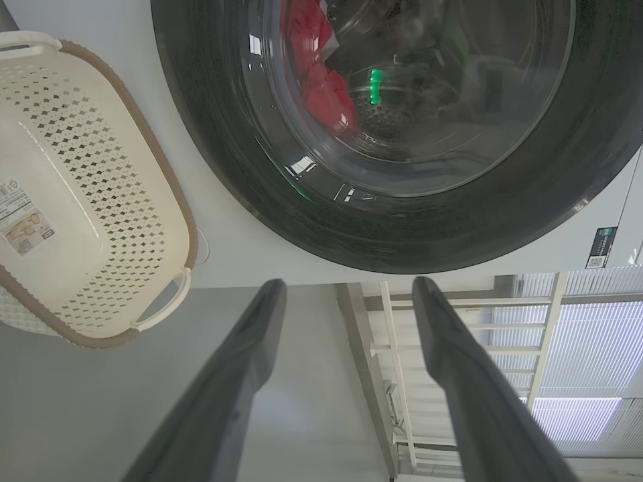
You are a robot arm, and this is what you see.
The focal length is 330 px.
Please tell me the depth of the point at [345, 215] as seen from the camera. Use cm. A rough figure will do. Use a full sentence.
Along the camera's viewing axis, the point at [345, 215] is 40 centimeters out.
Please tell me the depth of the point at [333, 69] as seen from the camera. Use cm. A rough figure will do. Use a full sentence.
Along the camera's viewing axis, the point at [333, 69] is 46 centimeters out.
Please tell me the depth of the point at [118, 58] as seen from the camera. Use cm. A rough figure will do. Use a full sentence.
Along the camera's viewing axis, the point at [118, 58] is 40 centimeters out.
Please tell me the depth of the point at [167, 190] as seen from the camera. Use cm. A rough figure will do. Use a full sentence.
Along the camera's viewing axis, the point at [167, 190] is 48 centimeters out.
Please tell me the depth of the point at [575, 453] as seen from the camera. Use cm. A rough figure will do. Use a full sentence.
Along the camera's viewing axis, the point at [575, 453] is 214 centimeters out.
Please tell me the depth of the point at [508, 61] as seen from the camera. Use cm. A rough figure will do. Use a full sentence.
Along the camera's viewing axis, the point at [508, 61] is 34 centimeters out.
